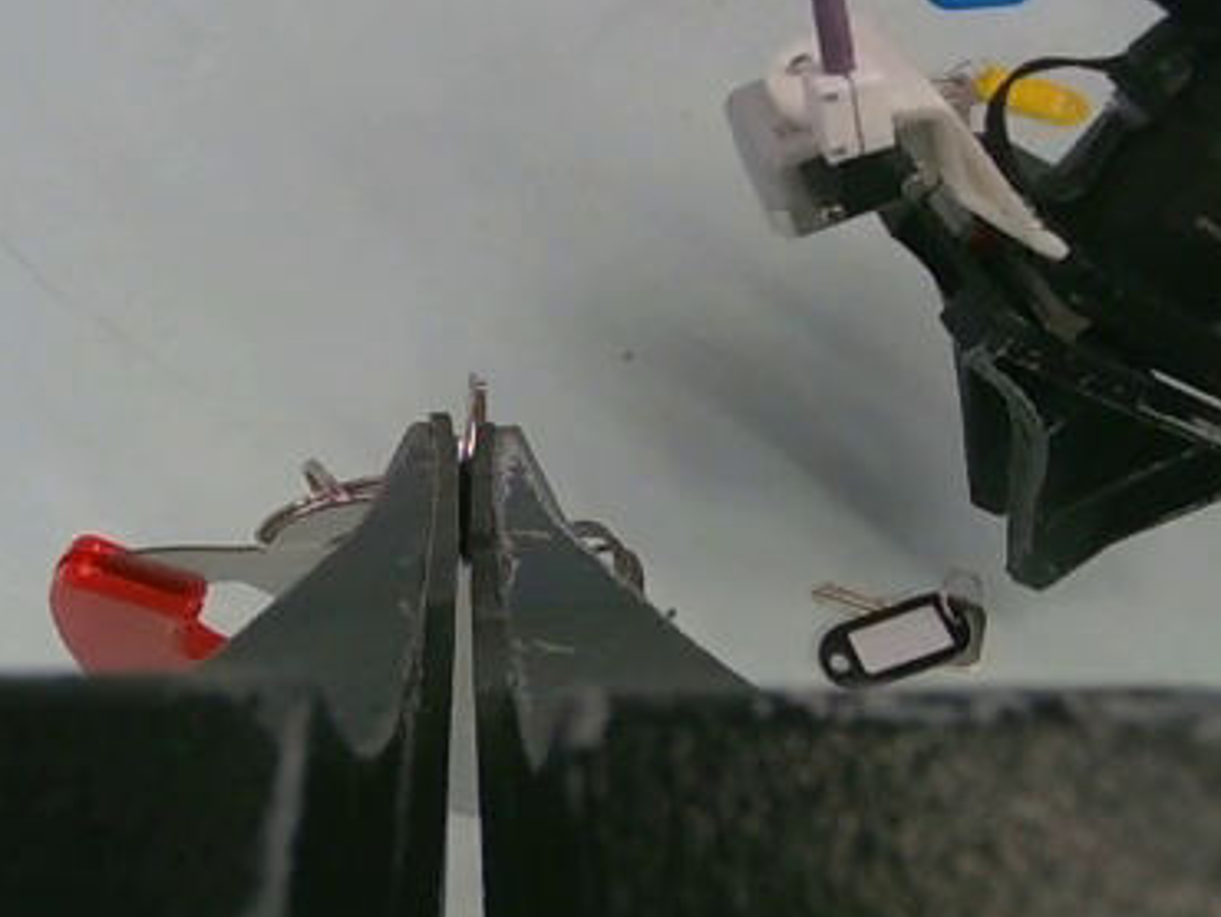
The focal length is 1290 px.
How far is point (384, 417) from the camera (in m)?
0.472
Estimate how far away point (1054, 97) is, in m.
0.552
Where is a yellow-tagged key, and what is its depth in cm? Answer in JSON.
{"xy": [1057, 94], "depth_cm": 55.4}
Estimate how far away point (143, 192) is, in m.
0.553
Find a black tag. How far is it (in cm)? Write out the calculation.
Pixel: (912, 638)
Edges: (822, 667), (969, 618)
Size in the image = sqrt((969 - 822)^2 + (667 - 618)^2) = 155 px
True size ≈ 5.0 cm
Distance = focal length * true size / size in the image = 1290 * 5.0 / 155 = 41.6 cm
